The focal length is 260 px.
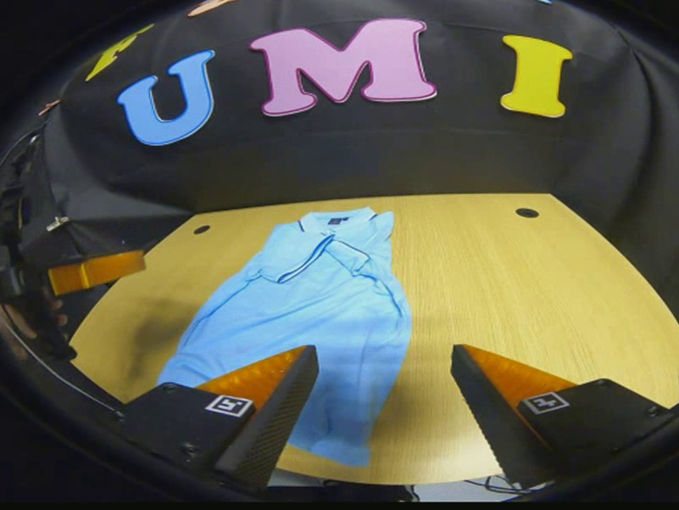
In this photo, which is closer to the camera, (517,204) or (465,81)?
(465,81)

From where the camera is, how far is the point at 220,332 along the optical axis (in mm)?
360

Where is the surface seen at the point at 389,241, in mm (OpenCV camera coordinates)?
(98, -30, 500)

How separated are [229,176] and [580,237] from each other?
3.066 ft

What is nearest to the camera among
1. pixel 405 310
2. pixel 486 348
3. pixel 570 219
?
pixel 486 348

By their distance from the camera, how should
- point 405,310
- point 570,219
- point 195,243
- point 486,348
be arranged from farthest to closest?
point 195,243 → point 570,219 → point 405,310 → point 486,348

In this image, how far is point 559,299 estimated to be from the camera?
0.272 metres

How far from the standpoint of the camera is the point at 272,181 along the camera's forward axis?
68.8 centimetres

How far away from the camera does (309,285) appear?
0.429 m

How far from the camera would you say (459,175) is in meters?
0.584

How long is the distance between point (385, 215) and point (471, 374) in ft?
1.677

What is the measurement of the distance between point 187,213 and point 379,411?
86.0cm

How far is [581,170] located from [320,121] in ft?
2.439

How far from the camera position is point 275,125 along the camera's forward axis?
0.534 meters

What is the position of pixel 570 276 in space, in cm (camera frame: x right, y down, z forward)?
(39.0, 4.1, 30.0)

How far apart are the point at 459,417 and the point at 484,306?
0.184 metres

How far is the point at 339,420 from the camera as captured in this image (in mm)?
220

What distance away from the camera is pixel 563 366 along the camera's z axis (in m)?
0.186

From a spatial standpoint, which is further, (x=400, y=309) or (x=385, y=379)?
(x=400, y=309)

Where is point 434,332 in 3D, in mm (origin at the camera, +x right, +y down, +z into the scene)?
(118, 113, 299)

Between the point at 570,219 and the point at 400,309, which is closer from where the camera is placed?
the point at 400,309

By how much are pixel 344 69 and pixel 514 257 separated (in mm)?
548

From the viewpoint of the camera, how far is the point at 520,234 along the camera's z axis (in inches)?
16.90
